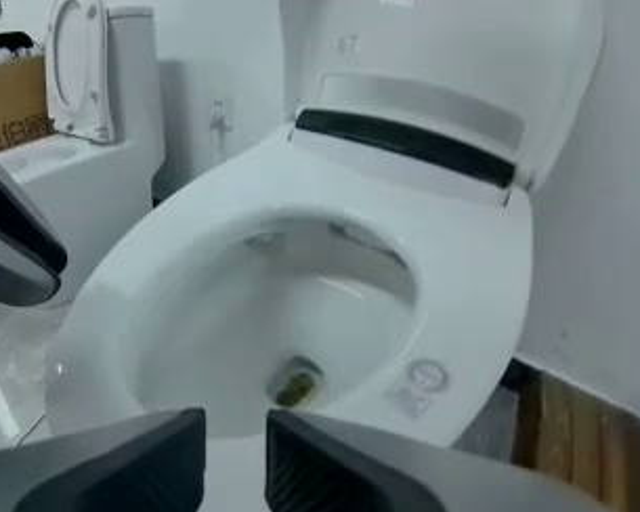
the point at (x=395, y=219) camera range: 34.9cm
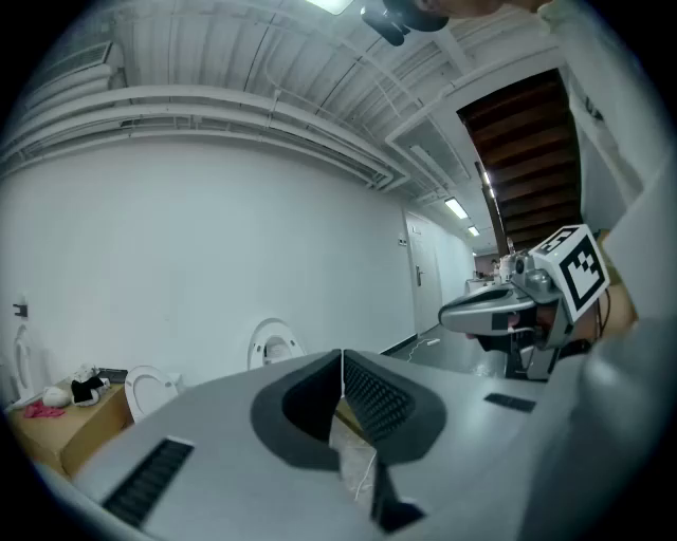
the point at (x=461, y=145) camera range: 132.0cm
